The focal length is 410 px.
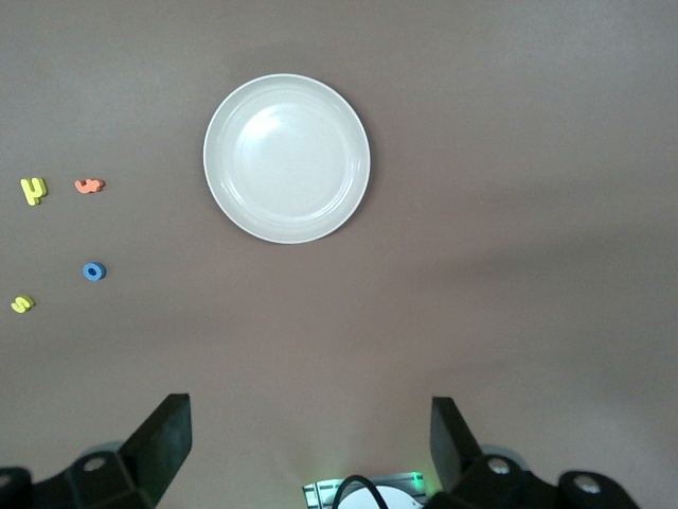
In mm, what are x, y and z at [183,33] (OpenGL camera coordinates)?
(-182, 257, -468)

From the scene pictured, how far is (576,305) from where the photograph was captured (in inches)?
22.20

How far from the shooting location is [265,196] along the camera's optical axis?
1.698 ft

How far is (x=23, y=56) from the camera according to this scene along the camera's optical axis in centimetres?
47.8

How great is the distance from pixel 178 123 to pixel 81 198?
168 mm

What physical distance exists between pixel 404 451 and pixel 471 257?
13.04 inches

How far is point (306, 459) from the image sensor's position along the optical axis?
2.144 feet

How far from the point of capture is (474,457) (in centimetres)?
11.2

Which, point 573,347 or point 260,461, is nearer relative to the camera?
point 573,347

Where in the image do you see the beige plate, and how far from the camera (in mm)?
(286,158), 504 mm

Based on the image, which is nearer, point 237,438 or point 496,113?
point 496,113

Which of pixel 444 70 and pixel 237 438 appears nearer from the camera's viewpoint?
pixel 444 70

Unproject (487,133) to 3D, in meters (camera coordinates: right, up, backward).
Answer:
(0.178, 0.150, -0.497)

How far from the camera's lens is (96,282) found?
0.565 m

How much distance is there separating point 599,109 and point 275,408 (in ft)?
1.948

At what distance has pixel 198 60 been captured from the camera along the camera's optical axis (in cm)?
47.7

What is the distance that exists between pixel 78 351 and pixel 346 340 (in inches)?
15.58

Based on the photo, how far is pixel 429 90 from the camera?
1.587 feet
